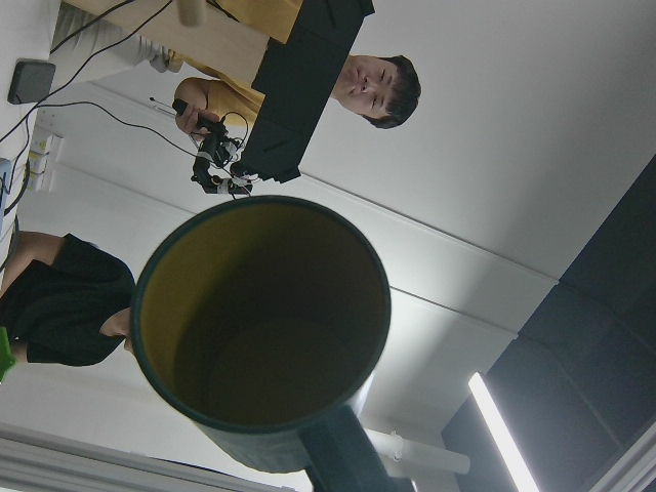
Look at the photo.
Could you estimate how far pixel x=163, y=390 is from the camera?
Around 0.13 m.
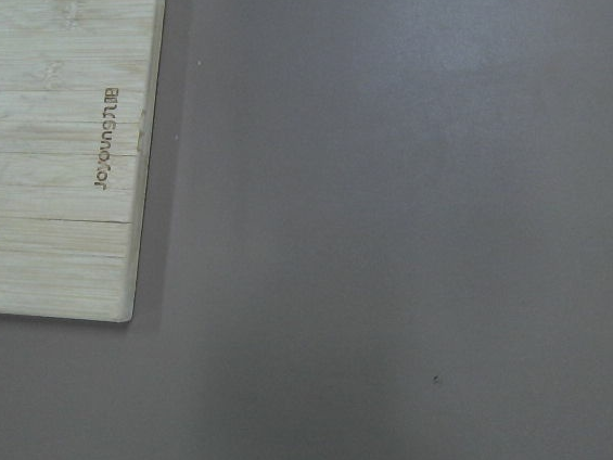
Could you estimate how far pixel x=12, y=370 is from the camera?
Around 0.35 m.
